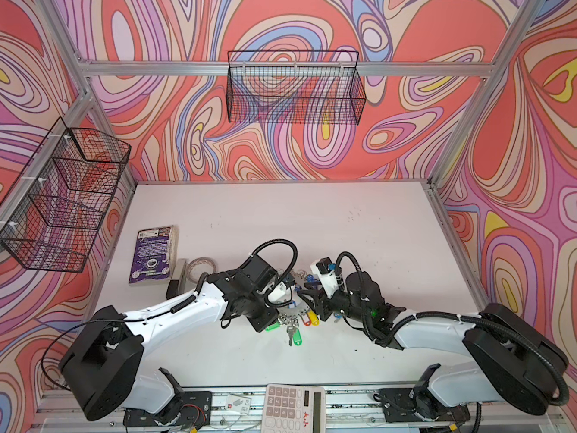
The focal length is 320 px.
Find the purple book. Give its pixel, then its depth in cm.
(154, 260), 97.5 cm
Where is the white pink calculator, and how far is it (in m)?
(292, 415), 0.720 m
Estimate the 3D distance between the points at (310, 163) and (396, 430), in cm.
87.0
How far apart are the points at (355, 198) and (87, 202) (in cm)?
92.5
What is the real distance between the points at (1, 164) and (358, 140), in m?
1.03
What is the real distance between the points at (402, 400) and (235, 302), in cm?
49.7
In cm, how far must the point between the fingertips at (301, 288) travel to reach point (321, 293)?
9.8
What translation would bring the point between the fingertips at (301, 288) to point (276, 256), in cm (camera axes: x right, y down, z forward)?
-6.9, -10.5, -13.2
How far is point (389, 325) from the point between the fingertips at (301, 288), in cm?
26.5
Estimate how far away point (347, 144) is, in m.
1.17
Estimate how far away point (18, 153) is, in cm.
71.1
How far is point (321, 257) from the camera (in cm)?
77.9
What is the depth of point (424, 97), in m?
1.03
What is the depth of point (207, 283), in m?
0.59
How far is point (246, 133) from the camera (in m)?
1.12
